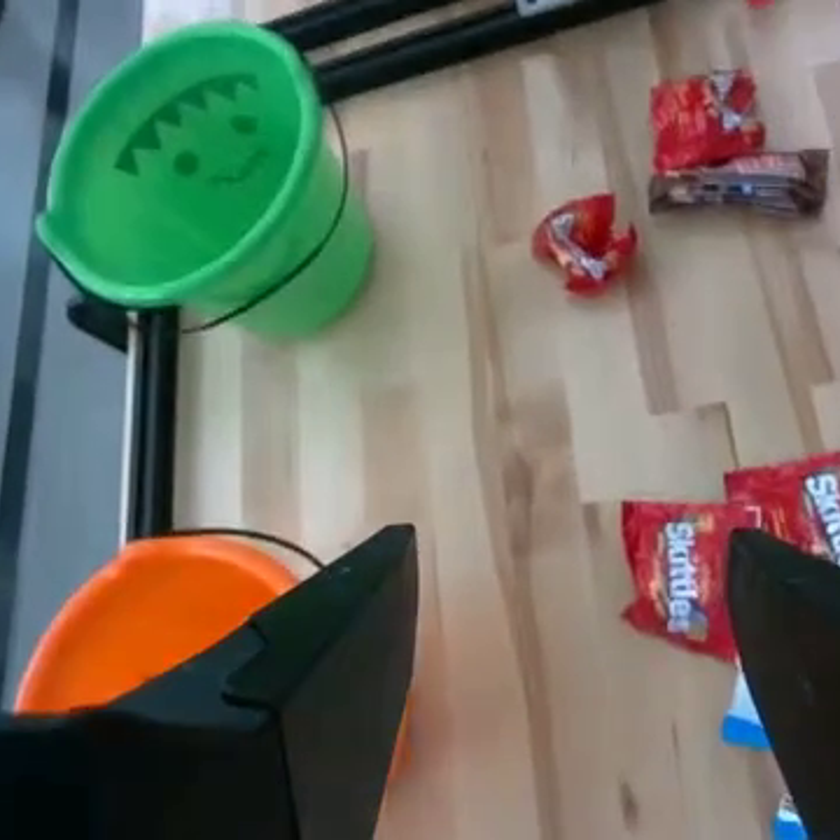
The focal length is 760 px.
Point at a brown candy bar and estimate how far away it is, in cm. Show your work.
Position in the image: (771, 183)
Opposite edges: (649, 183), (824, 183)
Apparent size = 824 - 649 = 175 px
Physical size: about 9.7 cm
Depth = focal length * physical size / apparent size = 760 * 9.7 / 175 = 42.1 cm
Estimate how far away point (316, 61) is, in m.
0.570
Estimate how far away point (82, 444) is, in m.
1.643
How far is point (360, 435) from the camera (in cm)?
47.8
